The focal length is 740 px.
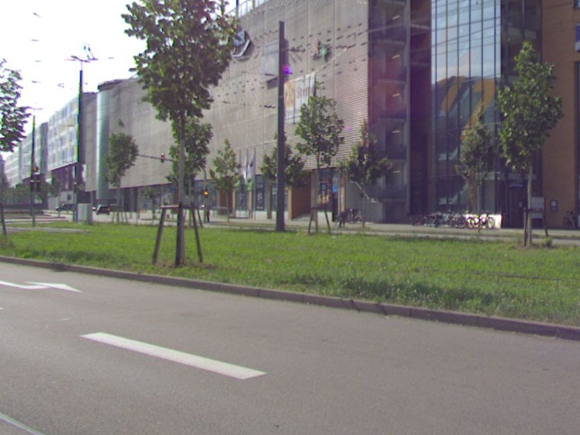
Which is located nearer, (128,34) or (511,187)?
(128,34)

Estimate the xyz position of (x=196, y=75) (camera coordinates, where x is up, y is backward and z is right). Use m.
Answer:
(2.72, -14.94, -1.77)

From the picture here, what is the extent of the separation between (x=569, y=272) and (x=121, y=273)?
9330 mm

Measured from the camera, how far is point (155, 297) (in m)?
11.8

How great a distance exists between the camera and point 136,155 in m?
51.0

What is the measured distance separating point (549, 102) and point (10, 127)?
16.8 m

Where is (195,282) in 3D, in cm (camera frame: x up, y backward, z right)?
(-101, -1250, -146)

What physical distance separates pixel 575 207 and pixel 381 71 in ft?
68.8

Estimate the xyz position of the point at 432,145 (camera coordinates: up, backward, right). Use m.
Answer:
(5.72, -59.46, 11.68)

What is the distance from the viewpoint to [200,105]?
52.3 ft

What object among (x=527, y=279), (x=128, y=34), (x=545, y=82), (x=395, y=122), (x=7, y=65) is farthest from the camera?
(x=395, y=122)

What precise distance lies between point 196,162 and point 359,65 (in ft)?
73.6

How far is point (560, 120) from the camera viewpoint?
2328 centimetres

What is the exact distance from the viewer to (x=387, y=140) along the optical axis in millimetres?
61313

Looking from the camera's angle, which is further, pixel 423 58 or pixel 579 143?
pixel 423 58

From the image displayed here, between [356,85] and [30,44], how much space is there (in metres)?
37.8

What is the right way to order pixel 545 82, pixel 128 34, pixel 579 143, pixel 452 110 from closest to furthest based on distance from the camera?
pixel 128 34
pixel 545 82
pixel 579 143
pixel 452 110

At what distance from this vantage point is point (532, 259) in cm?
1913

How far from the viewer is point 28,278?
1556 cm

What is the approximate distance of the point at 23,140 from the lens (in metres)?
24.9

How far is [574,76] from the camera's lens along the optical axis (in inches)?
1762

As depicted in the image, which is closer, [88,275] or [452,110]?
[88,275]

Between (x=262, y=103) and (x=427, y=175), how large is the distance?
24.7m
